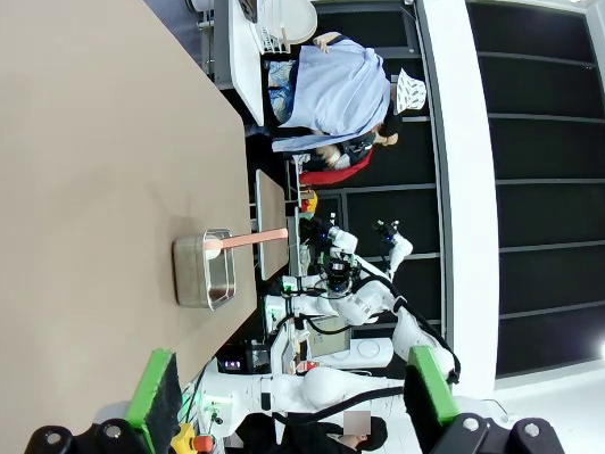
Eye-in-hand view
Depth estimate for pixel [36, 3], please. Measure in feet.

around 0.9 ft

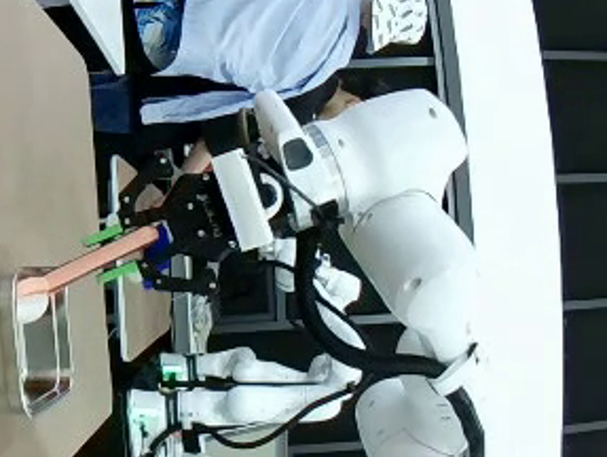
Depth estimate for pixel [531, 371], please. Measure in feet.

around 15.3 ft

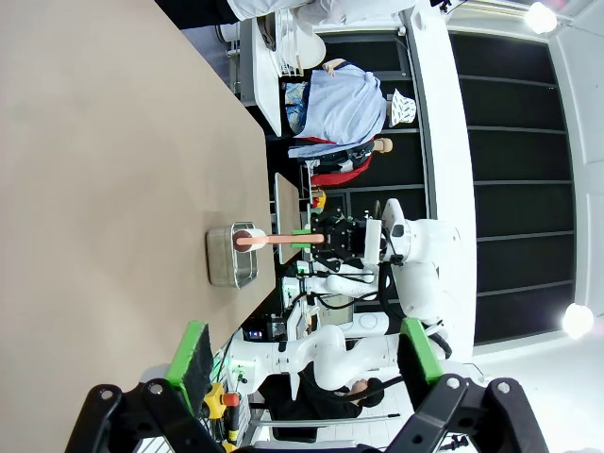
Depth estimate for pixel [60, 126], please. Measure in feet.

around 0.8 ft

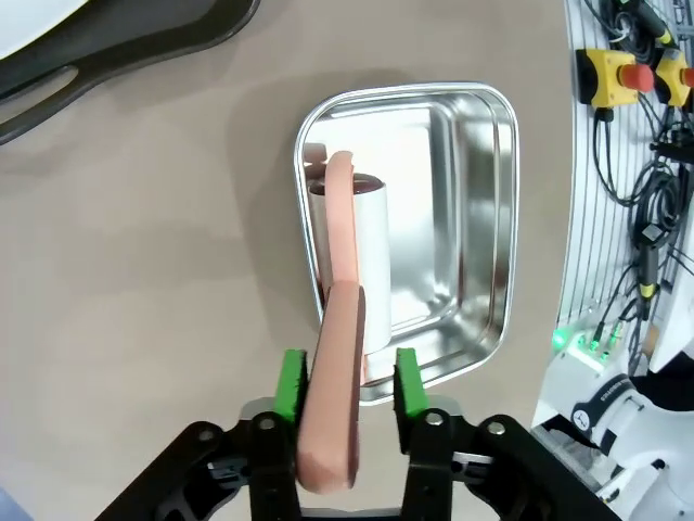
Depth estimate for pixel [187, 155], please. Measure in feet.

around 0.7 ft

